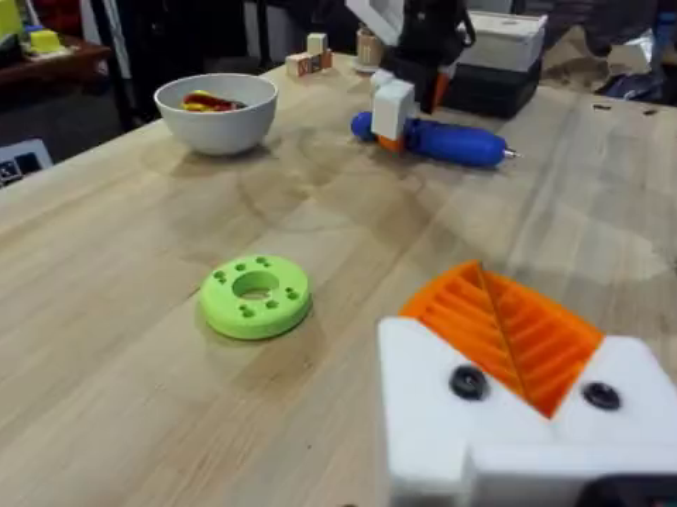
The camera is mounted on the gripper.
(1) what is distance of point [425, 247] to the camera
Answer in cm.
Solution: 50.1
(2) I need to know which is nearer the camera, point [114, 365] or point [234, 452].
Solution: point [234, 452]
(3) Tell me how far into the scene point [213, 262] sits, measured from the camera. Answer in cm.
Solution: 48.0
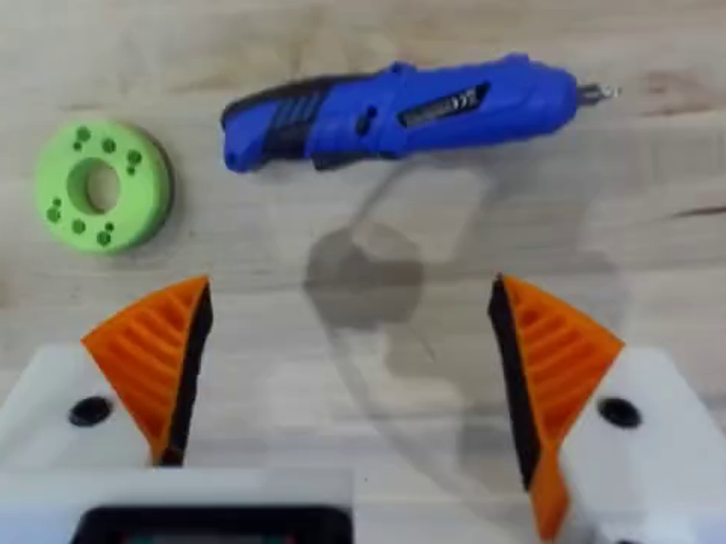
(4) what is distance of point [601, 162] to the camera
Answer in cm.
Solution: 33.3
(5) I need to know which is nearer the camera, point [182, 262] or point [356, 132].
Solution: point [356, 132]
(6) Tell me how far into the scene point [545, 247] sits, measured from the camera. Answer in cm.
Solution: 34.2
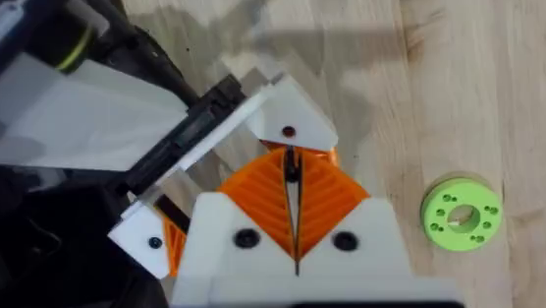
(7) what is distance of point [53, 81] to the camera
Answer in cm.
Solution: 14.0
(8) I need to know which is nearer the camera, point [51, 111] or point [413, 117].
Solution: point [51, 111]
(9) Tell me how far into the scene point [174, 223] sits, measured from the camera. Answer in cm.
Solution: 26.8
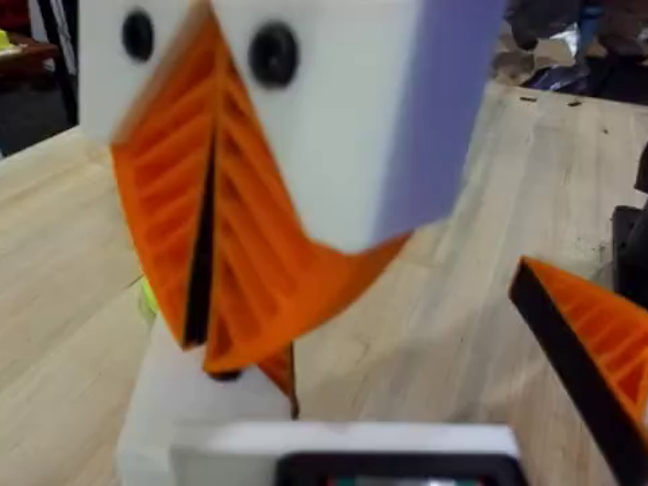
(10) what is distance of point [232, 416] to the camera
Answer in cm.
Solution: 11.3
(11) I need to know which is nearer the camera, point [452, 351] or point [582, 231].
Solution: point [452, 351]
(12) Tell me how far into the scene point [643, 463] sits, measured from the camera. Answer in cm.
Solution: 13.6
